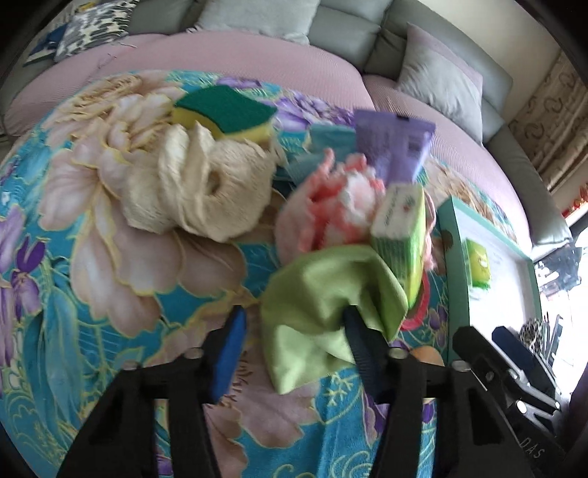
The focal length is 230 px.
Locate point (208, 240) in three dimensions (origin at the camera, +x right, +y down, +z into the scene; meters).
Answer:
(-0.058, -0.009, 0.147)

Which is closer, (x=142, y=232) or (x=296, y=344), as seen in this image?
(x=296, y=344)

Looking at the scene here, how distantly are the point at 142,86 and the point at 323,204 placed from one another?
332 mm

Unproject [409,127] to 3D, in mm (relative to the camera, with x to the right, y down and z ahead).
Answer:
(81, -88, 124)

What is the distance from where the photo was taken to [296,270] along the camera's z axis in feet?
0.335

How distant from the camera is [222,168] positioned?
0.466 feet

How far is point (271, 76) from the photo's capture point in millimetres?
305

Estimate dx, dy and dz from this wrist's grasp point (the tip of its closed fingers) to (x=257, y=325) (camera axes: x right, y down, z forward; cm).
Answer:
(-2.2, 1.0, 0.3)

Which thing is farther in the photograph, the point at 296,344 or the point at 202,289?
the point at 202,289

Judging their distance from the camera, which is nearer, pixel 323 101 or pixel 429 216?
pixel 429 216

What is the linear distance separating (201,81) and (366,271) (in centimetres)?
33.4

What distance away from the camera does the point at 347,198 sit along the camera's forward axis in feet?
0.324

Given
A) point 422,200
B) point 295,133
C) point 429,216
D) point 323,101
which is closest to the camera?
point 422,200

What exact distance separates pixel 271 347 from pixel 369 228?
3.07 inches

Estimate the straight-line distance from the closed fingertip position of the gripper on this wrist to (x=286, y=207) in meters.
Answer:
0.063

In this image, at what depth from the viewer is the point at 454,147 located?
0.408m

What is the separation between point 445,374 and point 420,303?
10.7cm

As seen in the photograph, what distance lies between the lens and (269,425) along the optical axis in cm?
10.7

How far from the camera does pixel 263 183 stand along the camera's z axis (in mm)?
152

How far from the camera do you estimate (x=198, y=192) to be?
0.117 meters

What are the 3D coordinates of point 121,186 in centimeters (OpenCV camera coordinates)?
(-14.2, -5.5, 14.1)

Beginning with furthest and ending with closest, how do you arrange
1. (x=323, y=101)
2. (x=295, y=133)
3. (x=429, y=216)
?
(x=323, y=101) > (x=295, y=133) > (x=429, y=216)

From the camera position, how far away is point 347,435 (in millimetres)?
114

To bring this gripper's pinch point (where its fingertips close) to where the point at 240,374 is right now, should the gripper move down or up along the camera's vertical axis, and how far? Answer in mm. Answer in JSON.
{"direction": "down", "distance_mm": 37}

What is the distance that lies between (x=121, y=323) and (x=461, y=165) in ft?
2.065

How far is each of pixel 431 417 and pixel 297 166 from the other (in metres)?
0.246

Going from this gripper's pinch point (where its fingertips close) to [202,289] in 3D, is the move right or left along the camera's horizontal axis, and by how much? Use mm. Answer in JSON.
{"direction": "left", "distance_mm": 57}
